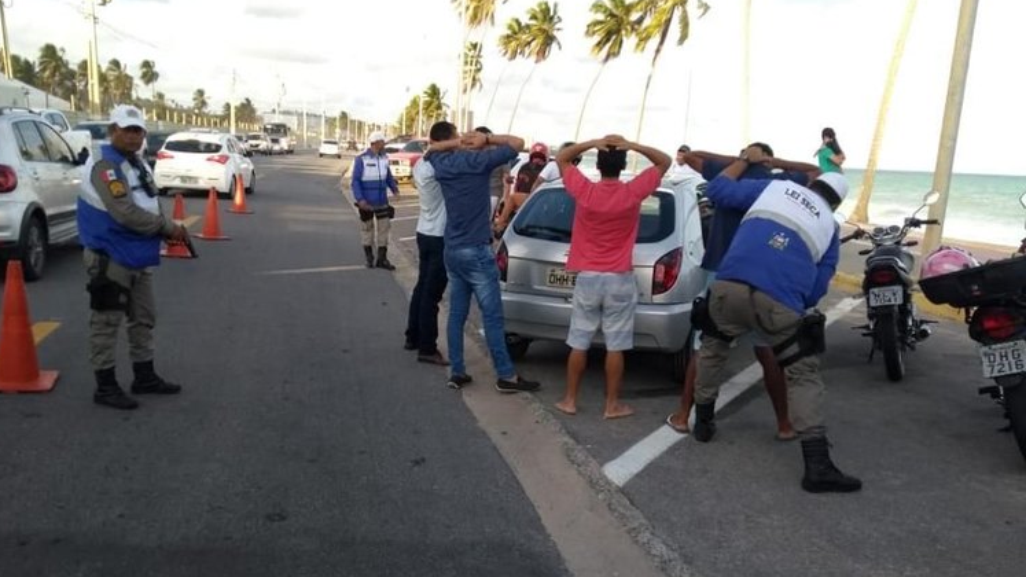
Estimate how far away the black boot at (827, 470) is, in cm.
446.9
